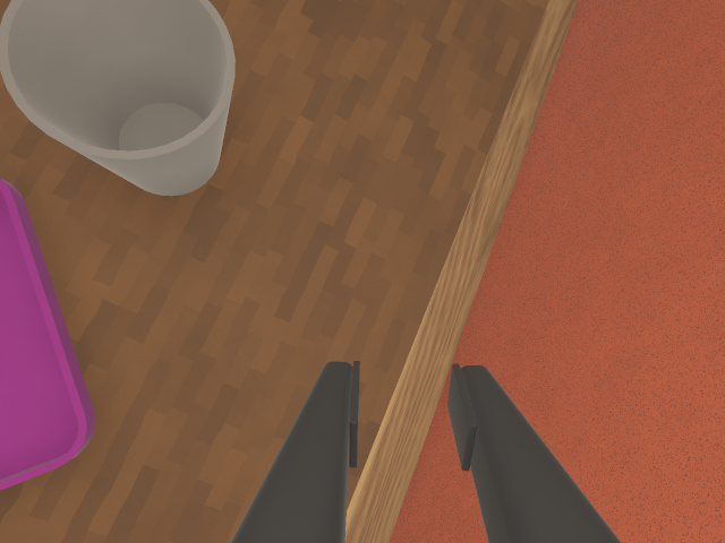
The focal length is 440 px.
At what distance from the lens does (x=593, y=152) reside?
31.80 inches

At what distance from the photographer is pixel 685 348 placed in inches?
18.78

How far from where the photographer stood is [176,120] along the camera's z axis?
0.233 meters

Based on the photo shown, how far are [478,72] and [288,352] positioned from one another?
21.3cm

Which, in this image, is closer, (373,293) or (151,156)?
(151,156)

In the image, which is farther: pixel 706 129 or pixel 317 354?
pixel 706 129

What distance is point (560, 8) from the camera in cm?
116.4

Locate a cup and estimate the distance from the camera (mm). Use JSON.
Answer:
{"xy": [125, 83], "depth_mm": 209}

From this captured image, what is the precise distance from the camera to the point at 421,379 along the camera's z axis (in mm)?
959

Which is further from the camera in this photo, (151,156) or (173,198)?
(173,198)

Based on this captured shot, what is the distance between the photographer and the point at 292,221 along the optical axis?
0.805ft

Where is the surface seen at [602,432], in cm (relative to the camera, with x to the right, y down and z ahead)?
(29.0, 19.5, 53.2)

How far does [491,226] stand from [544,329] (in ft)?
1.243

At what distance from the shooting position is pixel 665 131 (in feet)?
2.134

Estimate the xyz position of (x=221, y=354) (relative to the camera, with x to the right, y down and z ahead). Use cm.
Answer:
(-7.3, 4.3, 22.9)

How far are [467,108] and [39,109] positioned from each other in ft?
0.738

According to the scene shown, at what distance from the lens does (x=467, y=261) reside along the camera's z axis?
3.336 ft

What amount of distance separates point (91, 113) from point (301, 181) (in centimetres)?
10.3
